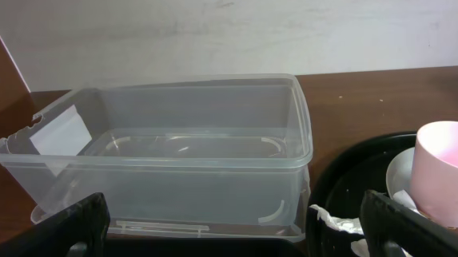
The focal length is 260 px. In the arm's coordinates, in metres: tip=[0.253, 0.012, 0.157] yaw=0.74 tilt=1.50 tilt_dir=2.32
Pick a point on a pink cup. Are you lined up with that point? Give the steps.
Pink cup: pixel (452, 170)
Spot straight below the gripper: below the image
Gap right in the image ≈ 0.175 m
Gap up in the image ≈ 0.097 m
Image right, in the arm's axes = (cos(yaw), sin(yaw)) = (cos(0.74), sin(0.74)) = (0.738, 0.674)
Image up, in the arm's axes = (-sin(yaw), cos(yaw)) = (-0.674, 0.738)
Move = gap right × image right + gap up × image up = 0.175 × (0.738, 0.674) + 0.097 × (-0.674, 0.738) = (0.064, 0.190) m
New position = tip + move = (0.253, 0.012) + (0.064, 0.190) = (0.317, 0.202) m
Distance to move = √(0.064² + 0.190²) = 0.200 m
Lined up (within 0.02 m)? 0.200 ≥ 0.02, so no
